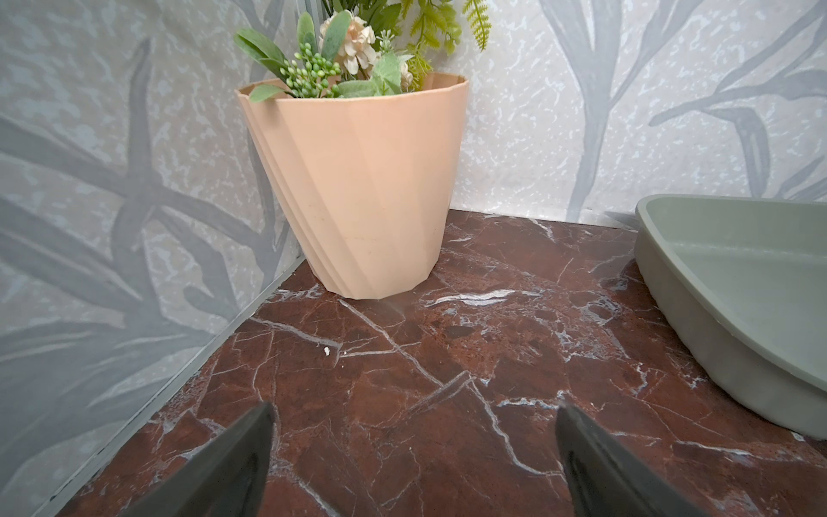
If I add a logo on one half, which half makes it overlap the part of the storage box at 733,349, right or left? right
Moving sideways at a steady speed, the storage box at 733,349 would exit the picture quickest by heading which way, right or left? right
